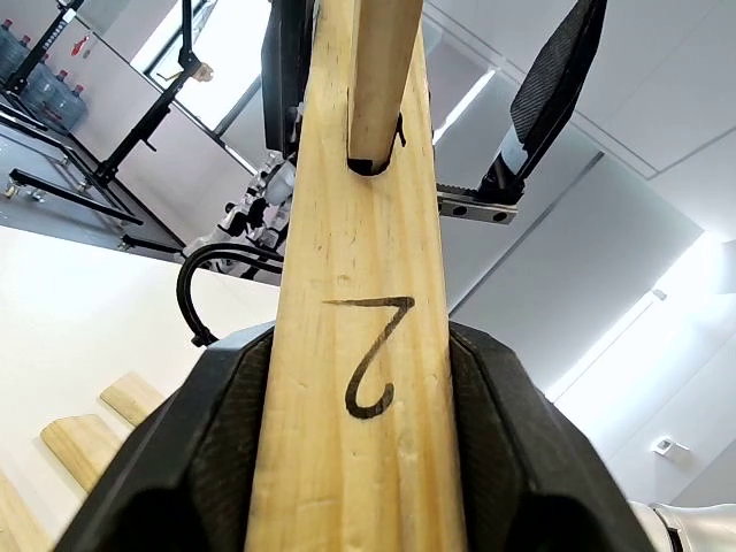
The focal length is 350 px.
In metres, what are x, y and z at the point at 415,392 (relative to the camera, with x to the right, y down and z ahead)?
(0.010, 0.020, 0.077)

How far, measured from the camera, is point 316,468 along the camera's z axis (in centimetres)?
6.9

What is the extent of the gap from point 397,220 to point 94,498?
0.277 ft

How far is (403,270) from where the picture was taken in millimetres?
91

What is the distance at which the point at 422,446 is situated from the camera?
0.236ft

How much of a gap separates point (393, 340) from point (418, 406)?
16 millimetres

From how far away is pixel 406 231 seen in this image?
0.317 ft

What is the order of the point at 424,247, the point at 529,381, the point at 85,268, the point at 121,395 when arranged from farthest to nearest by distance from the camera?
the point at 85,268 → the point at 121,395 → the point at 424,247 → the point at 529,381

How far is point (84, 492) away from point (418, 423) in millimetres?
317

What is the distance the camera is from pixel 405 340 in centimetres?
8.2

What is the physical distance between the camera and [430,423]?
74 millimetres

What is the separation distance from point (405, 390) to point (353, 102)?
7.4 cm

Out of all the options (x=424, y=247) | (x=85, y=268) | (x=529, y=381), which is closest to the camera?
(x=529, y=381)

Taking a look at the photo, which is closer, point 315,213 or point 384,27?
point 384,27

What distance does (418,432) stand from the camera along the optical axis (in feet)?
0.24

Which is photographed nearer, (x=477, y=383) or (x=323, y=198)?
(x=477, y=383)

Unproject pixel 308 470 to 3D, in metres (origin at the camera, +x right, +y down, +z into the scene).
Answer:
(-0.012, 0.034, 0.069)

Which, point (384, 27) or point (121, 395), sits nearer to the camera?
point (384, 27)

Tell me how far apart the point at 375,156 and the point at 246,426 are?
7.9cm

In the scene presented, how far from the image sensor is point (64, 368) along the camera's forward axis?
34.0cm

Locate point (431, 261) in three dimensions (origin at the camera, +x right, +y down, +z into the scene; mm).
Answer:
(17, -11, 93)

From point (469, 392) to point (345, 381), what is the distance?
0.03 meters

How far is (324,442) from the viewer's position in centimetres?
7.1
